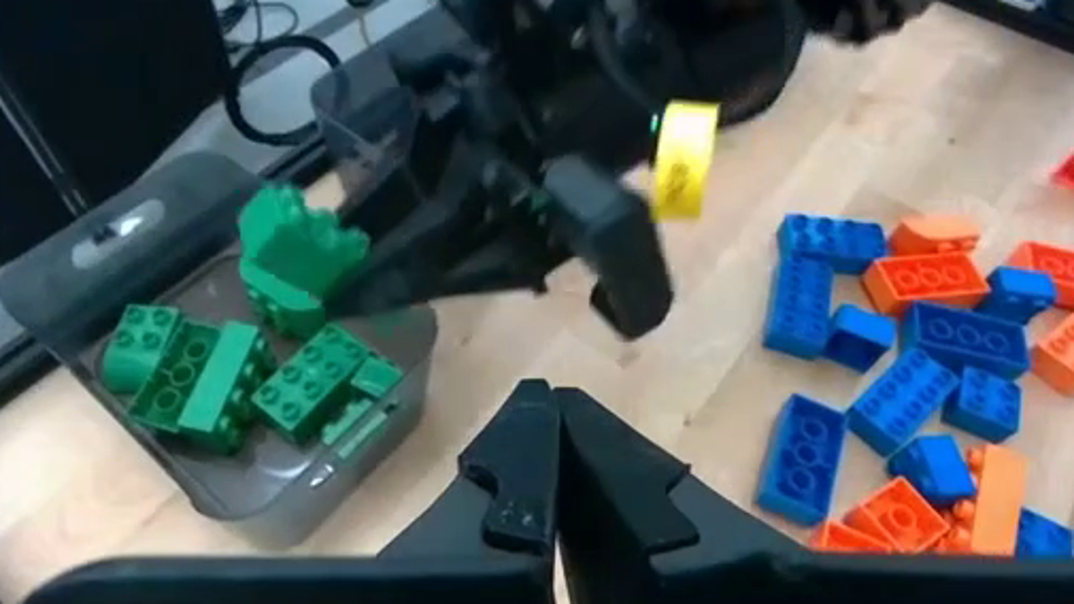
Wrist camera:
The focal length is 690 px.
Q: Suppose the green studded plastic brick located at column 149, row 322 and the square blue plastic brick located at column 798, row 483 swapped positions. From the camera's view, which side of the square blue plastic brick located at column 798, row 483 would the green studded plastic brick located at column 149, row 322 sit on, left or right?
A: right
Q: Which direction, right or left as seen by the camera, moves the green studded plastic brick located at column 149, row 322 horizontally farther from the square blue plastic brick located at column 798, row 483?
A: left
